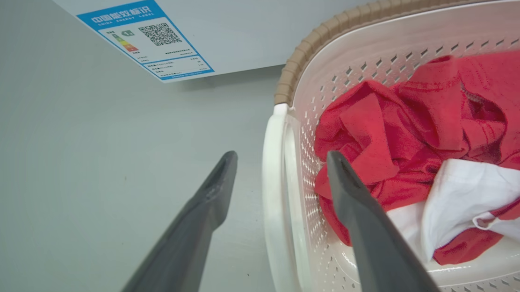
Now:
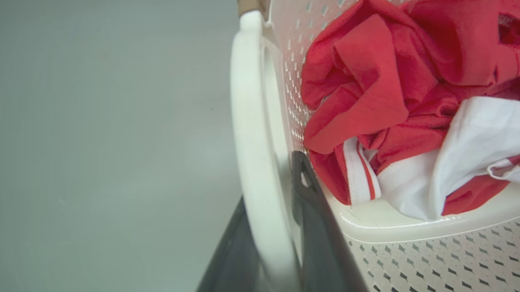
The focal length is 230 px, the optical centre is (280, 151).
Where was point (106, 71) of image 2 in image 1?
[137, 221]
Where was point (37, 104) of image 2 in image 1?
[55, 243]
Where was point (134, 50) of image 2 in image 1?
[175, 200]
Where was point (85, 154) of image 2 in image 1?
out of view
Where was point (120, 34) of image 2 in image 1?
[163, 179]
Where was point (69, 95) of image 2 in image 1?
[91, 241]
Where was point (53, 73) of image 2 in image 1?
[81, 211]
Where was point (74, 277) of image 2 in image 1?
out of view
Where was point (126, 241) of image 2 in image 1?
out of view
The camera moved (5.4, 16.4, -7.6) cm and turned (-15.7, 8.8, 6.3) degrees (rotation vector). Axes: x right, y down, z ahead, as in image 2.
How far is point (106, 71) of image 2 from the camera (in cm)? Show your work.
Match in image 1: (137, 221)
Lens distortion: too large to triangulate
Estimated depth ≈ 35.9 cm
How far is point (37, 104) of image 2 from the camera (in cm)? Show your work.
Match in image 1: (55, 243)
Lens distortion: too large to triangulate
Estimated depth ≈ 35.8 cm
